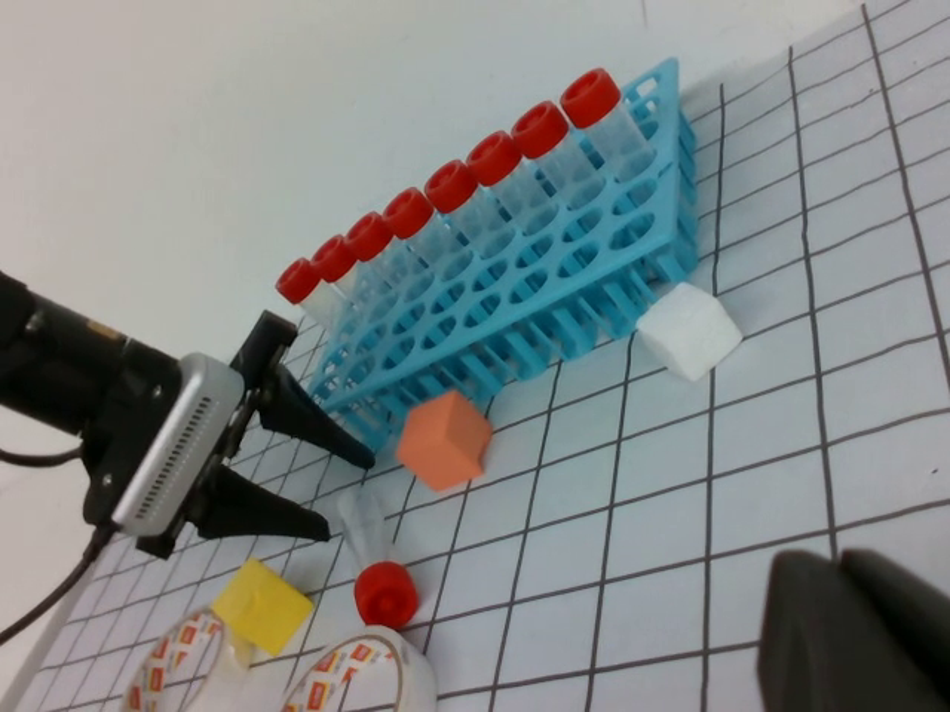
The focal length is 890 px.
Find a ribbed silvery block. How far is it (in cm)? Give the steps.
Location: (168, 447)
Endpoints: (141, 536), (218, 361)
Apparent size = √((218 - 141)² + (536 - 361)²) = 191 px
Physical size ≈ 8.6 cm
Depth = focal length × physical size / apparent size = 890 × 8.6 / 191 = 40.1 cm
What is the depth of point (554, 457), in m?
0.45
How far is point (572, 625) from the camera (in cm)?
37.2
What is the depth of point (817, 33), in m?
0.57
